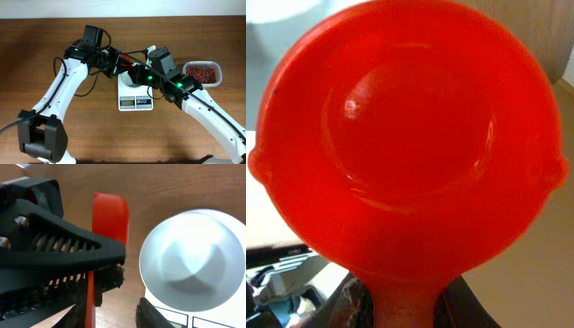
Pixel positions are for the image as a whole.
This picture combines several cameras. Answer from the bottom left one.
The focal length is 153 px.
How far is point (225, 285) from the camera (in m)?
0.18
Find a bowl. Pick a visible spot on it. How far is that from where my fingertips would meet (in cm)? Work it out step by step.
Where the fingertips would meet: pixel (114, 304), depth ≈ 9.5 cm
Bowl: pixel (191, 262), depth ≈ 21.9 cm
Ahead = object depth - fingertip depth = 21.9 - 9.5 = 12.4 cm
Right of the fingertips ≈ 11.0 cm
Down from the fingertips ≈ -1.4 cm
Straight-line distance = √(ahead² + right² + down²) = √(12.4² + 11.0² + (-1.4)²) = 16.6 cm
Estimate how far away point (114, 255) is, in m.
0.08
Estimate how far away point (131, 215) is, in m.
0.34
